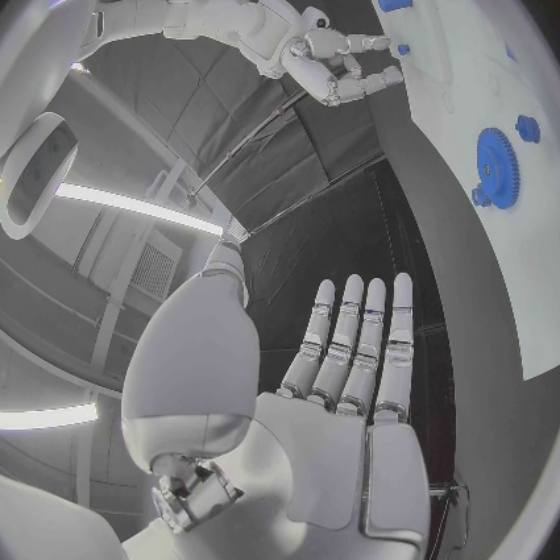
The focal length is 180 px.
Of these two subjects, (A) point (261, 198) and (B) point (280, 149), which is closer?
(B) point (280, 149)

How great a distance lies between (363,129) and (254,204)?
899mm

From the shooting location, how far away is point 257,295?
1.237 m

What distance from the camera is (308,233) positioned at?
1149 mm

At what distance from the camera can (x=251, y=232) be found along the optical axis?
1.500m

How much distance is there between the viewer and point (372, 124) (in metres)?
0.925

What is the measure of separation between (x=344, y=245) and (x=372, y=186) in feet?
1.245

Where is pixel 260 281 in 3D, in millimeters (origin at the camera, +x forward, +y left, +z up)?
(1269, 143, -6)

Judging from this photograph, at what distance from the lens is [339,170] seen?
1185 millimetres

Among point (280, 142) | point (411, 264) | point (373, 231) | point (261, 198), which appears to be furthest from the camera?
point (261, 198)

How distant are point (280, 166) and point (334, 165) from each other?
0.393 m

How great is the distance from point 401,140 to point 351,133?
81.6cm

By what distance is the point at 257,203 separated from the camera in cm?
131.3

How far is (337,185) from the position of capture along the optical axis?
45.47 inches

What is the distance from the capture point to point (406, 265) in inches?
27.96

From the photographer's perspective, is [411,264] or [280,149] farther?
[280,149]

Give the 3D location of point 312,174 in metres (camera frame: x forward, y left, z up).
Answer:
(1.168, -0.236, 0.597)
